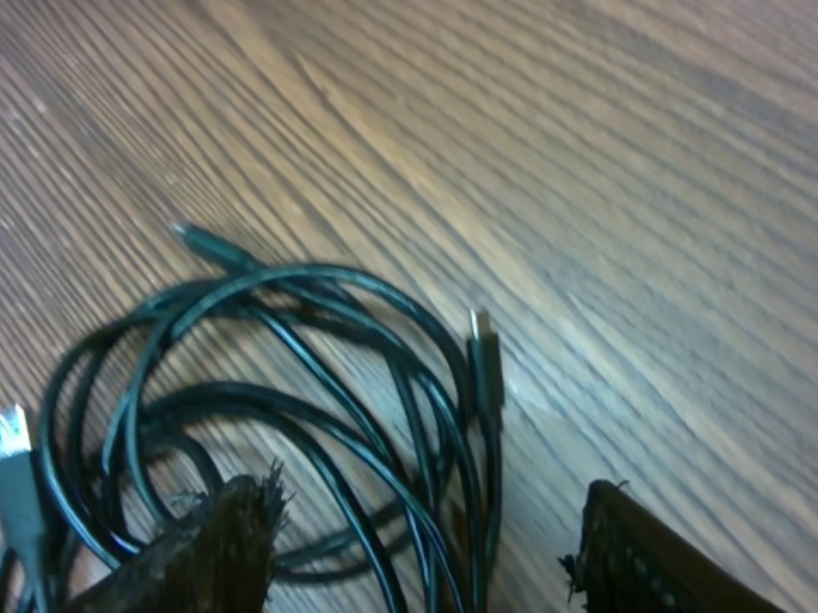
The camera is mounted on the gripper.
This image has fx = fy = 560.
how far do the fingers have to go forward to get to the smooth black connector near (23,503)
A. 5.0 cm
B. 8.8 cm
A.
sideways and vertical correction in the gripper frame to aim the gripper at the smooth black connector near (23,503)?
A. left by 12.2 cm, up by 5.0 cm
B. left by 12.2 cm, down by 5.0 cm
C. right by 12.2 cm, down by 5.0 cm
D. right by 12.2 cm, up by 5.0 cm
B.
